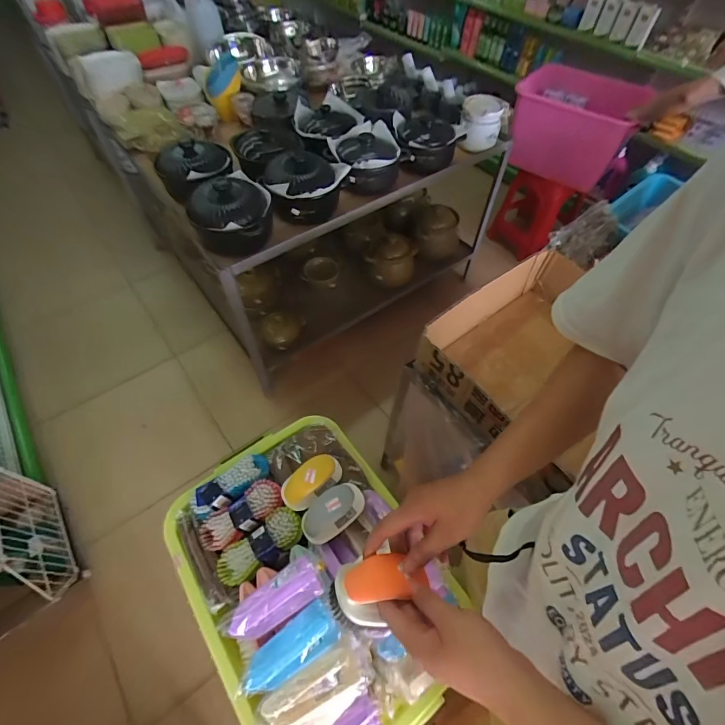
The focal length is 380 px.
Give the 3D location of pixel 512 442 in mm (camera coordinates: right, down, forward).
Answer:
(170, 91, 426)

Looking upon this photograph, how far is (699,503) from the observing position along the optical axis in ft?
0.713

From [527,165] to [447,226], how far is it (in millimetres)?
394

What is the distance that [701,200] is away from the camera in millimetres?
255

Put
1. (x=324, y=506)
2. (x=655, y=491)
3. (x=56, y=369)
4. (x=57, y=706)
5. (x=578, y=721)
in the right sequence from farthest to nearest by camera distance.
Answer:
(x=56, y=369) > (x=57, y=706) > (x=324, y=506) > (x=578, y=721) > (x=655, y=491)

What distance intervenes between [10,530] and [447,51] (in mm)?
2740

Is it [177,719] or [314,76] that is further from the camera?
[314,76]

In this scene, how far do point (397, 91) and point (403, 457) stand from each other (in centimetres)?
135.5

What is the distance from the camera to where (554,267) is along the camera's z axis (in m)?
0.925

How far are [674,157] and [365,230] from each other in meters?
1.555

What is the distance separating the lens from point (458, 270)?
190.2 cm

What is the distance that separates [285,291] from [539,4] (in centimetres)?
167.6

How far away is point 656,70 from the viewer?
5.239 feet

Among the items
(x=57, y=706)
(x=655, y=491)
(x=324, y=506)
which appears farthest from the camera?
(x=57, y=706)

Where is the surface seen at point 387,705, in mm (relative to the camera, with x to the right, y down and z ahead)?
(36, 491, 541)

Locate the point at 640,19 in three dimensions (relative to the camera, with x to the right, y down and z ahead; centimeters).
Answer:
(111.0, -136.9, 150.6)

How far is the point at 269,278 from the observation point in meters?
1.655

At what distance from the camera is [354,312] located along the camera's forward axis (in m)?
1.698

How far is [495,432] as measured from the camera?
74.0 centimetres

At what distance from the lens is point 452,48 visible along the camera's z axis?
1977 mm

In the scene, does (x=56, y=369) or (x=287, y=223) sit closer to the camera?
(x=287, y=223)

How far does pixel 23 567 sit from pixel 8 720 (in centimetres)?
50.7
